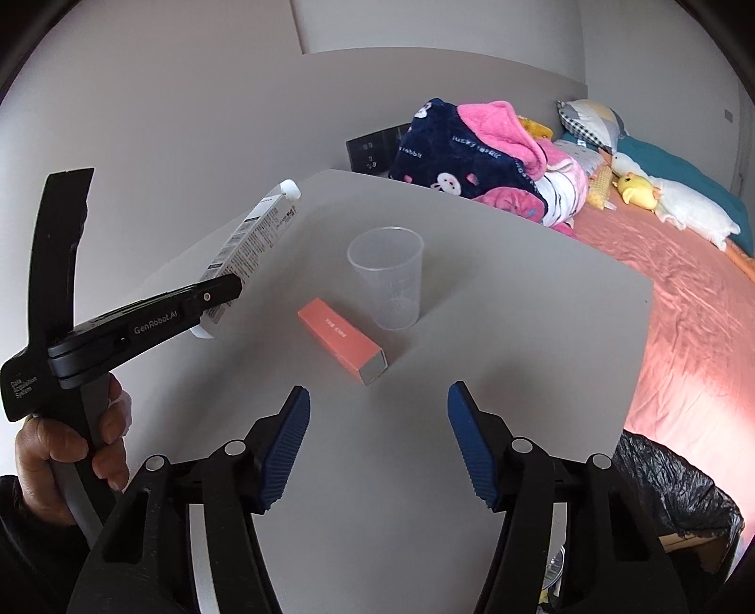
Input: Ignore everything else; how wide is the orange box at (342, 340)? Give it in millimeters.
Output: 21
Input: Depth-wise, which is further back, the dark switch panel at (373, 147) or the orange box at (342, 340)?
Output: dark switch panel
